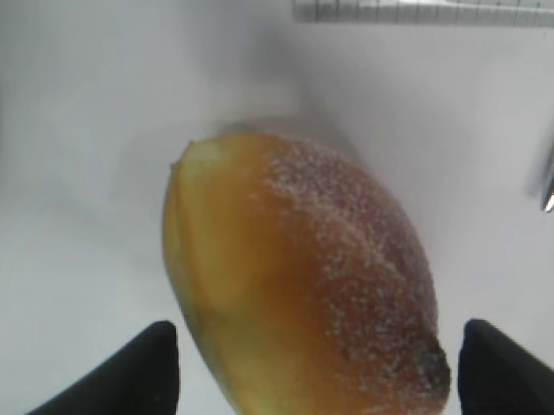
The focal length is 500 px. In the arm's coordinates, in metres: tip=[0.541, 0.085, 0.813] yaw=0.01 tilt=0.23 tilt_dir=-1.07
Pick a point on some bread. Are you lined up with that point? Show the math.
Bread: at (297, 268)
Going straight down, the gripper lands at: (320, 356)
Offset right in the picture: about -0.006 m
Offset up in the picture: about 0.031 m
Picture right, in the arm's axes = (cos(yaw), sin(yaw)) = (cos(0.01), sin(0.01)) = (1.000, 0.010)
Picture up, in the arm's axes = (-sin(yaw), cos(yaw)) = (-0.010, 1.000)
Move = offset right * picture right + offset up * picture up = -0.006 * (1.000, 0.010) + 0.031 * (-0.010, 1.000) = (-0.006, 0.031) m
Target = tip + move = (0.541, 0.085) + (-0.006, 0.031) = (0.535, 0.116) m
Length of the move = sqrt((-0.006)^2 + 0.031^2) = 0.032 m
Lined up (within 0.02 m)? 0.032 >= 0.02, so no
